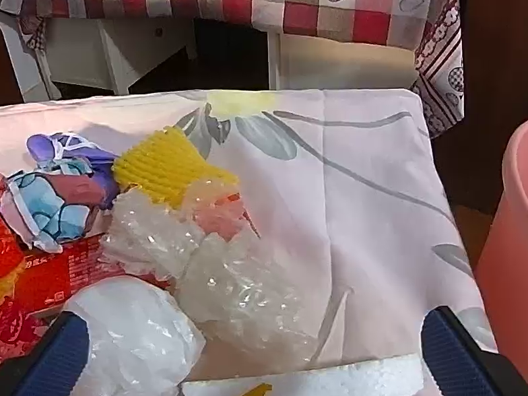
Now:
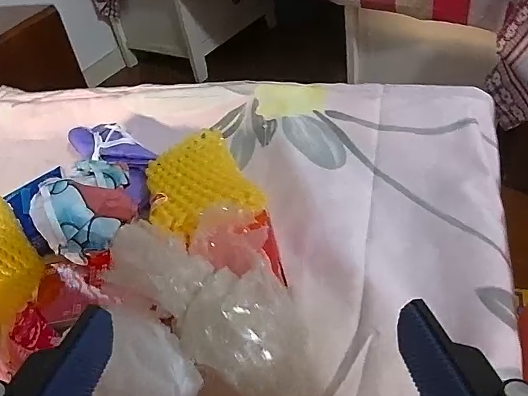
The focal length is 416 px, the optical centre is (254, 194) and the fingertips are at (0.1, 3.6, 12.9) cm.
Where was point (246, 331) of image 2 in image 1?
[246, 281]
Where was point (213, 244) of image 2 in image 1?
[197, 216]
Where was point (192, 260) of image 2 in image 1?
[185, 225]
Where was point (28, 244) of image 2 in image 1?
[1, 237]
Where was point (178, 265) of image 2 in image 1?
[175, 228]
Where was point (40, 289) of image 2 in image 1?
[17, 282]
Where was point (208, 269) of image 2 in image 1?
[200, 233]
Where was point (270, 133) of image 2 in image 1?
[225, 132]
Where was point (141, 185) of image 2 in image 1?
[107, 182]
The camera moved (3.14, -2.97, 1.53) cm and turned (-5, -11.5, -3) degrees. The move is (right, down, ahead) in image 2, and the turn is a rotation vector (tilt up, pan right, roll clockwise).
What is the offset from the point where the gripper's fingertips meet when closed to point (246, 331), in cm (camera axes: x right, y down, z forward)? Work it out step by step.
In image 1: (246, 281)
Lens distortion: small
Without the rotation = (246, 281) rotated by (5, 11.5, 3) degrees = (326, 246)
Disparity in y = 246 - 331 = -85 px
Pixels from centre = 246 - 194 = 52 px
Depth = (focal length · move down - pixels from centre · move ahead) / disparity = (416 · (-2.97) - 52 · 1.53) / (-85) = (-1235.52 - 79.56) / (-85) = -1315.08 / (-85) = 15.5 cm
Right of the camera ≈ -0.3 cm
Down from the camera ≈ 5.3 cm
From the fingertips = (right, down, depth) - fingertips = (-0.3, 5.3, 15.5) - (0.1, 3.6, 12.9) = (-0.4, 1.7, 2.6) cm
Between the fingers? no
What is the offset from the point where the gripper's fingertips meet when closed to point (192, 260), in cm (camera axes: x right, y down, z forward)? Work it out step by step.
In image 1: (185, 225)
Lens distortion: small
Without the rotation = (185, 225) rotated by (5, 11.5, 3) degrees = (269, 187)
Disparity in x = 269 - 192 = 77 px
Pixels from centre = 269 - 254 = 15 px
Depth = (focal length · move right - pixels from centre · move ahead) / disparity = (416 · 3.14 - 15 · 1.53) / 77 = (1306.24 - 22.95) / 77 = 1283.29 / 77 = 16.7 cm
Right of the camera = (x - centre x) · depth / focal length = (192 - 254) · 16.7 / 416 = -2.5 cm
Down from the camera = (y - centre y) · depth / focal length = (260 - 194) · 16.7 / 416 = 2.6 cm
From the fingertips = (right, down, depth) - fingertips = (-2.5, 2.6, 16.7) - (0.1, 3.6, 12.9) = (-2.6, -1.0, 3.8) cm
Between the fingers? no
